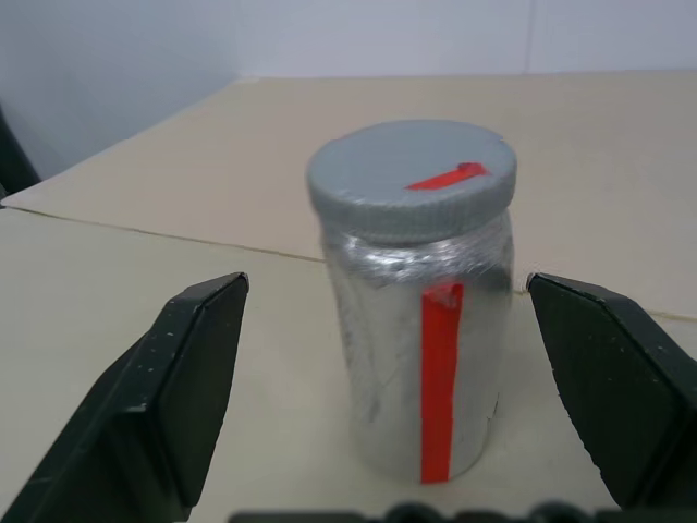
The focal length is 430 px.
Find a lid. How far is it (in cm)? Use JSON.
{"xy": [411, 178], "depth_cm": 9.5}
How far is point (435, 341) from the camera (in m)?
0.102
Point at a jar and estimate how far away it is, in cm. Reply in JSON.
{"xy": [419, 328], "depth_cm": 10.0}
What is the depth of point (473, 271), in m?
0.094
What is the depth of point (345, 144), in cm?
11.3
